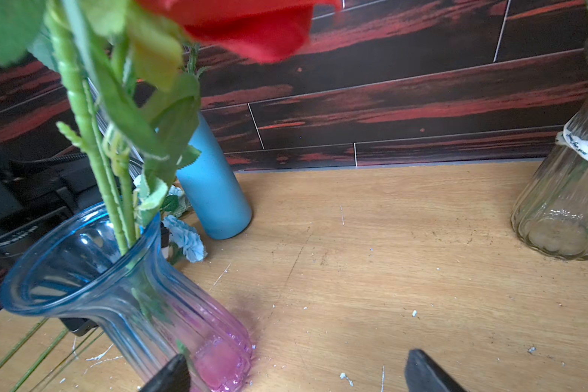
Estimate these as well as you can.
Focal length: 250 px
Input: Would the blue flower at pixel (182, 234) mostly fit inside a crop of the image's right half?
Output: no
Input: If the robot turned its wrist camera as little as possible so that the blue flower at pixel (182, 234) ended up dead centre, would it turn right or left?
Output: left
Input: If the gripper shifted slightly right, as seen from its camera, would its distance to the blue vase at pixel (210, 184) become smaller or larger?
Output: larger
